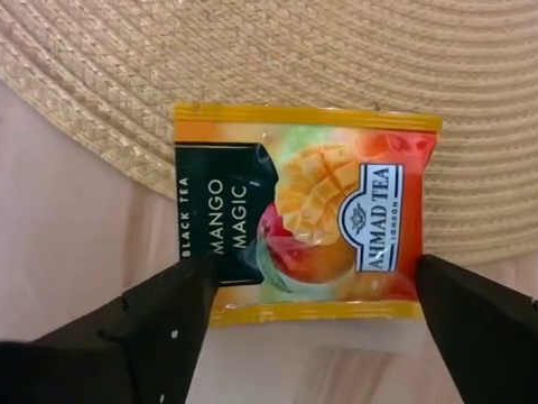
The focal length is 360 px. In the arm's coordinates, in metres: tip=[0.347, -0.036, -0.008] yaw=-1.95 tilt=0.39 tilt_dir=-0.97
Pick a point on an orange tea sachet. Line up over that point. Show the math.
Orange tea sachet: pixel (304, 228)
Spot straight below the gripper: (318, 268)
Error right in the picture: about -0.005 m
Error up in the picture: about 0.012 m
Picture right, in the arm's axes = (cos(yaw), sin(yaw)) = (cos(-1.95), sin(-1.95)) = (-0.370, -0.929)
Picture up, in the arm's axes = (-sin(yaw), cos(yaw)) = (0.929, -0.370)
Move = error right * picture right + error up * picture up = -0.005 * (-0.370, -0.929) + 0.012 * (0.929, -0.370) = (0.013, 0.000) m
Target = tip + move = (0.347, -0.036) + (0.013, 0.000) = (0.360, -0.036) m
Length of the move = sqrt(0.013^2 + 0.000^2) = 0.013 m
Lined up before moving (within 0.02 m)? 0.013 < 0.02, so yes
